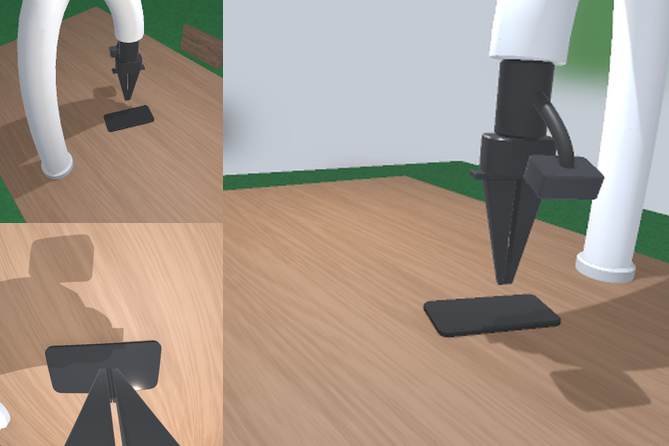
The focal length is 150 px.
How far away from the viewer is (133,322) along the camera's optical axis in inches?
7.35

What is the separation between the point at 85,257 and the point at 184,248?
0.131 metres

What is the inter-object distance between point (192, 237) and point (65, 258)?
0.174 metres

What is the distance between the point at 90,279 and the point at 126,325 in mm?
72

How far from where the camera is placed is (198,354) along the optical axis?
20.6 centimetres

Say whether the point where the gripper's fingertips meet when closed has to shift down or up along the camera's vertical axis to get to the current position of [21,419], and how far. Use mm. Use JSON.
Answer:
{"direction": "down", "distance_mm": 140}

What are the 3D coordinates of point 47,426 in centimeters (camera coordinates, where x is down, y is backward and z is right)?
(18.2, -23.7, -12.3)

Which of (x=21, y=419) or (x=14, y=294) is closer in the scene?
(x=14, y=294)

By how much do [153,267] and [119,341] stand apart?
0.104 m

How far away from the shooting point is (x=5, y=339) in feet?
0.603

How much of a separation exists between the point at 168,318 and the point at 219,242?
155 mm

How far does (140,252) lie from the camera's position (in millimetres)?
162

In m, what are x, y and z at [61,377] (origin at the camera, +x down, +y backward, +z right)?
(0.061, -0.195, -0.069)

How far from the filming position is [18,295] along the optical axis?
0.550ft

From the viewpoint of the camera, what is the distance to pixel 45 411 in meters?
0.224

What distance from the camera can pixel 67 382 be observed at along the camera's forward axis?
0.198m

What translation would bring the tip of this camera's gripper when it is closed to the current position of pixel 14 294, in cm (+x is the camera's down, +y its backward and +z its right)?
(-8.9, -2.7, -12.7)

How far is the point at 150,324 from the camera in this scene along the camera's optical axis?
18.9 cm

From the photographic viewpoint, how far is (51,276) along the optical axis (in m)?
0.165

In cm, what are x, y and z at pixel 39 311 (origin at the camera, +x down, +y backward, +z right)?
(-3.0, -17.6, -9.2)

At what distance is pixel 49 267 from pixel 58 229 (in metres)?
0.052
